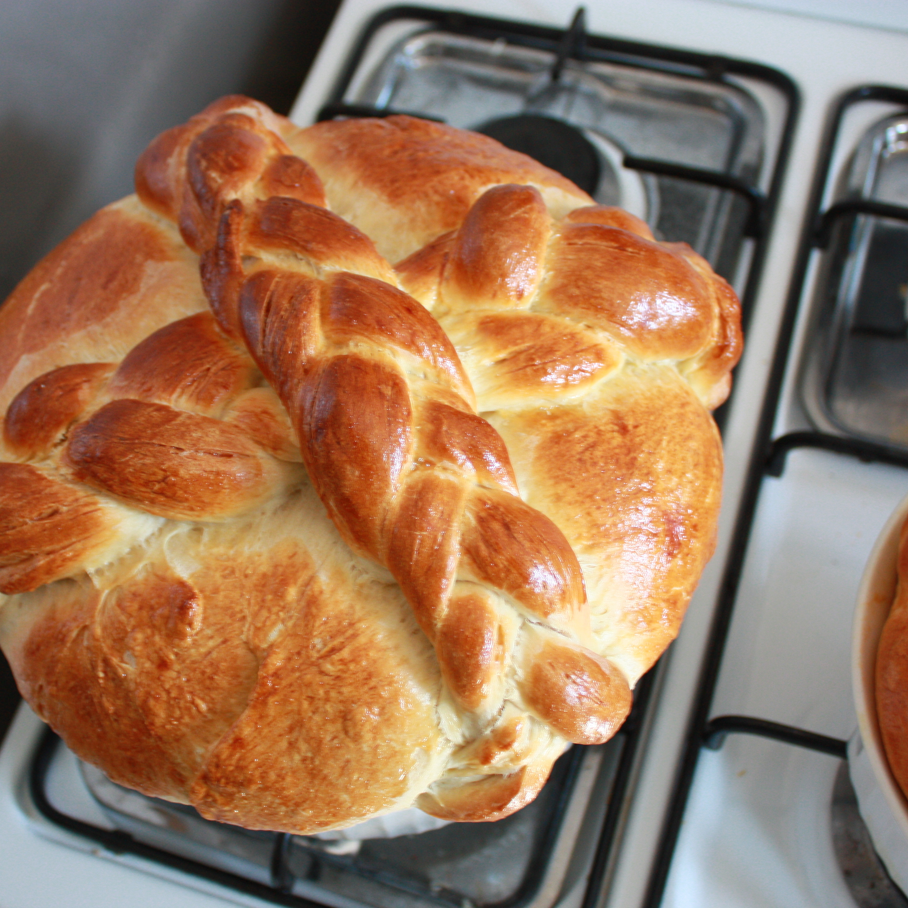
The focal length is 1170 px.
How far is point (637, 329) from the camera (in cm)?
39.1
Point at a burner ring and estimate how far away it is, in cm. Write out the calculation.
Position in the image: (575, 158)
Edges: (489, 120), (653, 206)
Size in the image = sqrt((653 - 489)**2 + (206 - 120)**2) = 185 px
Real size ~ 9.1 cm
Depth = focal length * real size / size in the image = 1170 * 9.1 / 185 = 57.6 cm
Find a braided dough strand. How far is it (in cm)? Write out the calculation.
Position in the image: (392, 433)
Edges: (202, 134), (594, 738)
Size in the image = sqrt((594 - 202)**2 + (738 - 134)**2) = 720 px
Real size ~ 21.4 cm
Depth = focal length * real size / size in the image = 1170 * 21.4 / 720 = 34.8 cm
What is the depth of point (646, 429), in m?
0.387
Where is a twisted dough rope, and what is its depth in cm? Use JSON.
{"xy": [89, 451], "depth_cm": 36.4}
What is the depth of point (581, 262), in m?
0.396
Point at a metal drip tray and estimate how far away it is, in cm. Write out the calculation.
Position in the image: (606, 104)
Edges: (369, 42), (757, 181)
Size in the image = sqrt((757 - 369)**2 + (181 - 42)**2) = 412 px
Real size ~ 21.9 cm
Depth = focal length * real size / size in the image = 1170 * 21.9 / 412 = 62.2 cm
